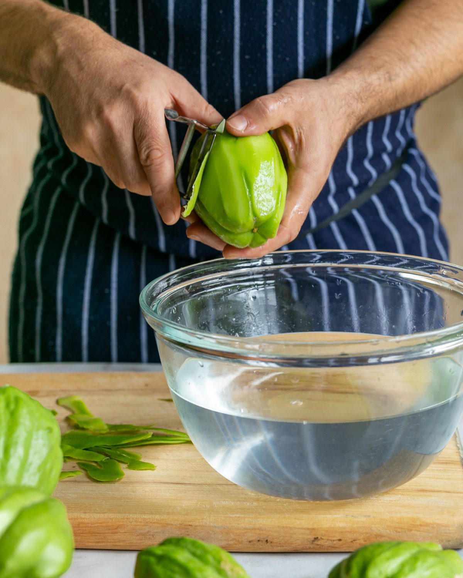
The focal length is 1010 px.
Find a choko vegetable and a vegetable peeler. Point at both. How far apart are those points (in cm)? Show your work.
Choko vegetable: at (240, 189), depth ≈ 89.7 cm
Vegetable peeler: at (187, 145), depth ≈ 91.7 cm
Difference in the image plane ≈ 6.4 cm
Depth difference = 91.7 - 89.7 = 2.0 cm
Total distance = sqrt(difference in the image plane^2 + depth difference^2) = sqrt(6.4^2 + 2.0^2) = 6.7 cm
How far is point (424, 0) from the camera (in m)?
1.220
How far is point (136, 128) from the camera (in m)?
0.962
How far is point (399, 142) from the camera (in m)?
1.328
